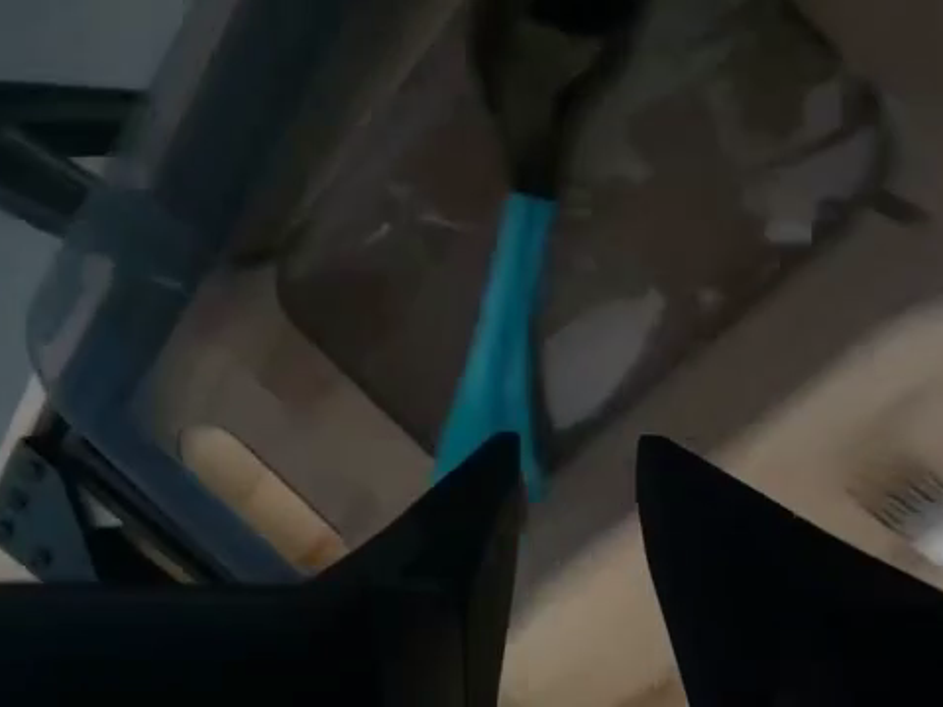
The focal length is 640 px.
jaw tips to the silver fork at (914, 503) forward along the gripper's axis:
2.9 inches
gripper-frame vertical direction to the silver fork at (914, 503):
down
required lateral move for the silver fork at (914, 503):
right
